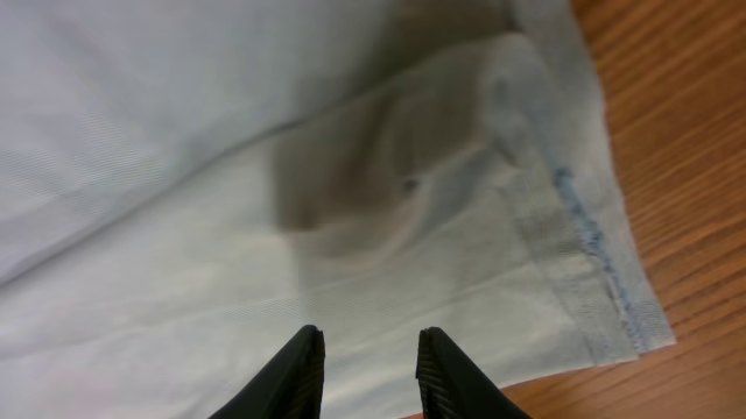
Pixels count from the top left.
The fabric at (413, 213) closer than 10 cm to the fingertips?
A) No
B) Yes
B
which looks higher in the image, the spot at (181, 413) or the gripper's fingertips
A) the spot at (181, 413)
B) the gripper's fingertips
B
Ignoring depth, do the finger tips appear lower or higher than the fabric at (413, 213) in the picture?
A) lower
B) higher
A
